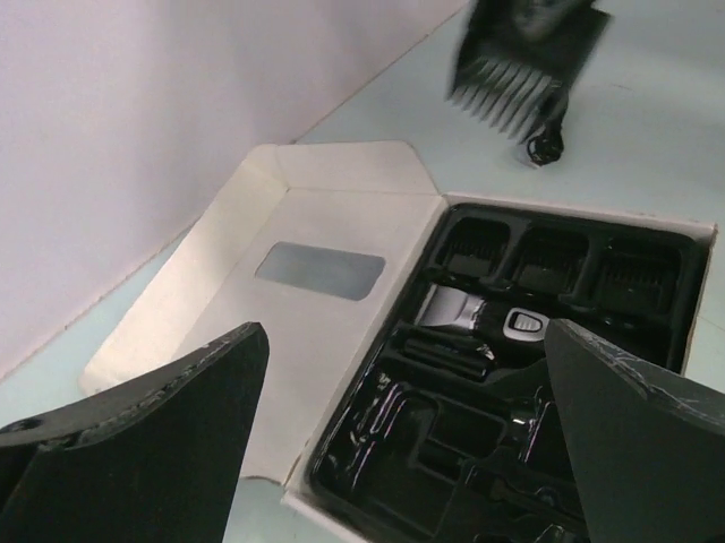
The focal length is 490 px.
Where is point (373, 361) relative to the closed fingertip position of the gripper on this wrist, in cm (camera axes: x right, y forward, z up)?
(-0.4, 21.8, -4.8)

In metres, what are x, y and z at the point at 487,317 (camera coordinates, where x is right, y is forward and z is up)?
(0.092, 0.349, -0.034)

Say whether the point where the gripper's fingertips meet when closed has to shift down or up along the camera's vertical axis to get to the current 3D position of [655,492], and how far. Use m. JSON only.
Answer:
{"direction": "down", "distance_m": 0.019}

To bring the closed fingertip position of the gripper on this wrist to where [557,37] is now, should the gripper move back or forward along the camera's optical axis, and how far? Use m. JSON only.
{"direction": "forward", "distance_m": 0.024}

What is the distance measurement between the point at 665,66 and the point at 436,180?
0.27 meters

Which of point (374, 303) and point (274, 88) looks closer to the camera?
point (374, 303)

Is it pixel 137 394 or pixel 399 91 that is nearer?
pixel 137 394

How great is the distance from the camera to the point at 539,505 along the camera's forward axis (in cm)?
26.4

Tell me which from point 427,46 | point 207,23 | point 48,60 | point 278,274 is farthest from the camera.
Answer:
point 427,46

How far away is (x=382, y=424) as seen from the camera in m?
0.36

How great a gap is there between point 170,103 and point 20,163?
0.17 meters

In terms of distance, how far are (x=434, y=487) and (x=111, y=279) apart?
1.744 feet

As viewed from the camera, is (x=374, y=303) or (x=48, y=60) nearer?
(x=374, y=303)

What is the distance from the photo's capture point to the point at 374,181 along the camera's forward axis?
18.02 inches

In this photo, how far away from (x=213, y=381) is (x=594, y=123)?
0.48 metres

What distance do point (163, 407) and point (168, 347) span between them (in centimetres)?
42.6

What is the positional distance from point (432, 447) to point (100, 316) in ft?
1.62

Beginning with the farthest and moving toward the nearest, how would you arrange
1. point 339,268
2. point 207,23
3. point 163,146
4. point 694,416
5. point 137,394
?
1. point 163,146
2. point 207,23
3. point 339,268
4. point 137,394
5. point 694,416

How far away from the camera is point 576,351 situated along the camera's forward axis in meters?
0.12

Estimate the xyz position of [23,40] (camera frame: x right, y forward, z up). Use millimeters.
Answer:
(-329, 506, 226)

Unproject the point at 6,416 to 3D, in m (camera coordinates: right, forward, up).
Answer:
(-0.411, 0.603, -0.169)

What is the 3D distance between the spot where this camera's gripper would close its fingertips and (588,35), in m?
0.13

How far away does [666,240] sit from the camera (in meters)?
0.31

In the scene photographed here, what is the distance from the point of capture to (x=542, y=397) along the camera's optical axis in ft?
0.99

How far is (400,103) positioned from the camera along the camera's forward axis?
0.63 meters

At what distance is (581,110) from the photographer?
48.9 cm

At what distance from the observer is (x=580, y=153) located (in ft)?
1.50
